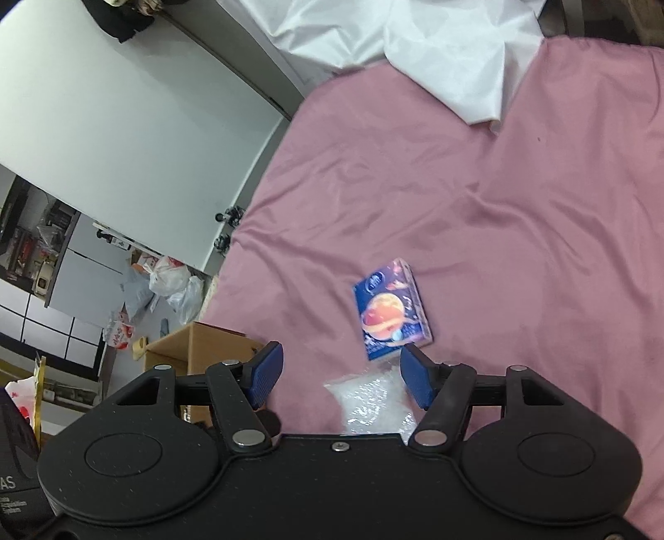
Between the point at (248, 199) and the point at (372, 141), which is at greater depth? the point at (248, 199)
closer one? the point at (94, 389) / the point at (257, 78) the point at (257, 78)
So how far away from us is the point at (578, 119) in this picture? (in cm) approx. 19.4 centimetres
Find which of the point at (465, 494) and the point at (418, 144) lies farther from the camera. the point at (418, 144)
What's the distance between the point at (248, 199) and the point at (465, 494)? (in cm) approx. 152.3 centimetres
